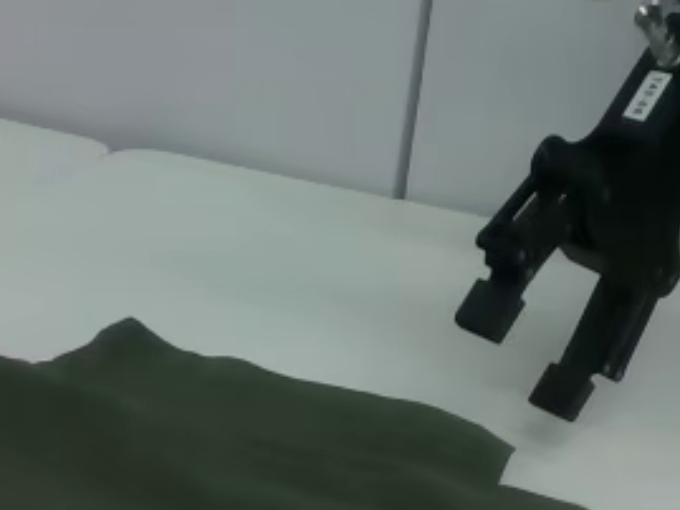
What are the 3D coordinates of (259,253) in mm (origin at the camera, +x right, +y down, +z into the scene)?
(-39, -1, 738)

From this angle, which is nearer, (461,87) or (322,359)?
(322,359)

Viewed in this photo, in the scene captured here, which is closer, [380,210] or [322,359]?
[322,359]

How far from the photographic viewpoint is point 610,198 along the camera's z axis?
54.4 cm

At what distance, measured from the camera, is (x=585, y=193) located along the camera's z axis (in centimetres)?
54.3

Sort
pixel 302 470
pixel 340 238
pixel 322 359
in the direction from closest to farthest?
1. pixel 302 470
2. pixel 322 359
3. pixel 340 238

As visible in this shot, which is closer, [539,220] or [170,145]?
[539,220]

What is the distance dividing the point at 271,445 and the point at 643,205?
154mm

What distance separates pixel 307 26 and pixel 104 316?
0.896ft

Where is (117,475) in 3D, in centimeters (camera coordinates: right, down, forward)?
(-7.1, 7.1, 49.1)

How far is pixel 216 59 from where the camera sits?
871 mm

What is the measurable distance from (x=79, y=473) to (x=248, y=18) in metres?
0.422

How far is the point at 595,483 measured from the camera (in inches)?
21.58

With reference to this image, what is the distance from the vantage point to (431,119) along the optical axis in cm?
84.1

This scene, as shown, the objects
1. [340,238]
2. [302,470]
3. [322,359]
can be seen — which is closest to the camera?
[302,470]

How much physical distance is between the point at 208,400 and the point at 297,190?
12.10 inches

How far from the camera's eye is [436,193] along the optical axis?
0.852 meters

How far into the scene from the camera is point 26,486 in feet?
1.572

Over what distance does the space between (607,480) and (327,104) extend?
0.362 meters

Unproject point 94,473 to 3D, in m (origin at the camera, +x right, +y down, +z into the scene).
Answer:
(-0.079, 0.071, 0.492)

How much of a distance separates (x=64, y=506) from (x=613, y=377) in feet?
0.687

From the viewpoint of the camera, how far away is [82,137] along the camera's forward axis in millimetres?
910

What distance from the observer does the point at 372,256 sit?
2.490ft
